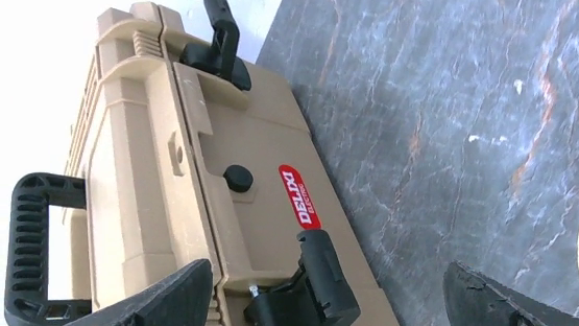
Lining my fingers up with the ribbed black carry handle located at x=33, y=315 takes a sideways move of 20.4 cm left.
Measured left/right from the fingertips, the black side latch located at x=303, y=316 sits 1.5 cm left.
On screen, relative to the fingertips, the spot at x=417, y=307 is lower.
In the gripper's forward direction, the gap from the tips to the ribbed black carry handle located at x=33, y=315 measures 5.0 cm.
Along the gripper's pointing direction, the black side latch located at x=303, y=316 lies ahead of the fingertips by 3.1 cm.
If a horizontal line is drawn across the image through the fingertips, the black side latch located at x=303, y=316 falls below it.
